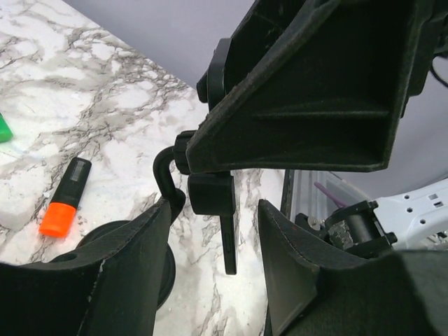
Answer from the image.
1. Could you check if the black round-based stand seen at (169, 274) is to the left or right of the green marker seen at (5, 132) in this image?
Right
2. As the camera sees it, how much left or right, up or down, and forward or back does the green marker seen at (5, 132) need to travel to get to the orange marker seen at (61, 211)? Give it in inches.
Right by 3.1 inches; down by 3.5 inches; back by 0.9 inches
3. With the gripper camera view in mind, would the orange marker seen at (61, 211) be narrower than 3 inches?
Yes
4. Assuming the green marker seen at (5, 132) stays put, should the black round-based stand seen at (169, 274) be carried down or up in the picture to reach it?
Up
